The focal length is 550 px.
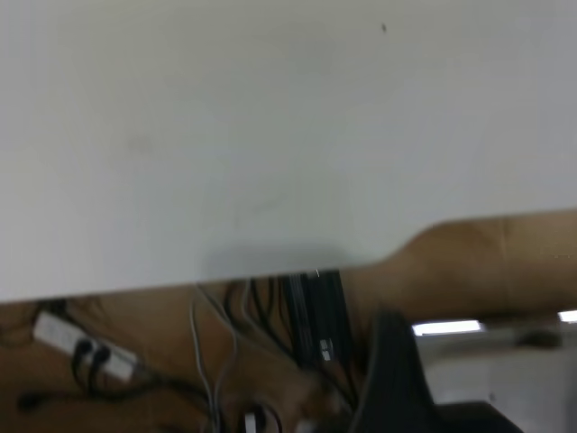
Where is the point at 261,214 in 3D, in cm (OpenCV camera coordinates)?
(-2.3, -0.6, 37.8)

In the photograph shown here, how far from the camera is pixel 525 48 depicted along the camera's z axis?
376mm

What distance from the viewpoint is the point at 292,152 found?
378 millimetres

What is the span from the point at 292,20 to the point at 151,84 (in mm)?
105

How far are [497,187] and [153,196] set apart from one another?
0.766ft

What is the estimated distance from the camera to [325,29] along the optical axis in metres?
0.38

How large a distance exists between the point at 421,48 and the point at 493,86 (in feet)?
0.18

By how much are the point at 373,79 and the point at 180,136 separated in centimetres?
13.7

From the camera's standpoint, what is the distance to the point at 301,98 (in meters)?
0.38

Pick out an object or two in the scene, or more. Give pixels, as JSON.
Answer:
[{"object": "power strip", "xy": [63, 336]}]

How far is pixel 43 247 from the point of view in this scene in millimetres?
381

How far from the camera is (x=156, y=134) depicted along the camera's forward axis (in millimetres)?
379

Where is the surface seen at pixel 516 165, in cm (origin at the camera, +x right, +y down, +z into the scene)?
(14.9, -3.9, 37.6)

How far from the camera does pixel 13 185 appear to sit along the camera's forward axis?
38.1 centimetres

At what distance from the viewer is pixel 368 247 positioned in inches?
14.82
